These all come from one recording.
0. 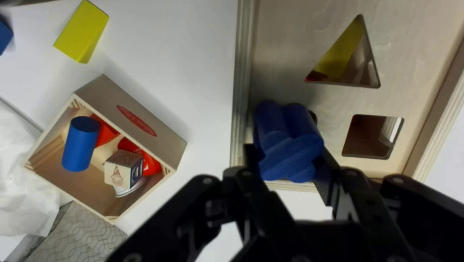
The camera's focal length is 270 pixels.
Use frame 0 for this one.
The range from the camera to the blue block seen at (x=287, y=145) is 14.3 cm.
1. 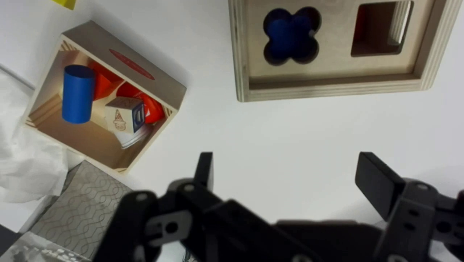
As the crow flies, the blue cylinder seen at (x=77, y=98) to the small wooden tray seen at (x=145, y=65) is 8.1 cm.
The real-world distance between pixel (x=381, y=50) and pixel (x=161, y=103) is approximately 21.0 cm.
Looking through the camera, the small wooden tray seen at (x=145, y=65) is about 31.2 cm away.
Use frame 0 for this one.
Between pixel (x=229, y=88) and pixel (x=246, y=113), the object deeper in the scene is pixel (x=229, y=88).
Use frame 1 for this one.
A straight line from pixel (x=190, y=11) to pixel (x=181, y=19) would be 1.4 cm long.
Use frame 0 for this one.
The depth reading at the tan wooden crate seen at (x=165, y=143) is 31.6 cm.
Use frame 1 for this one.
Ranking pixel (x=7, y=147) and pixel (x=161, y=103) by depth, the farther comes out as pixel (x=7, y=147).
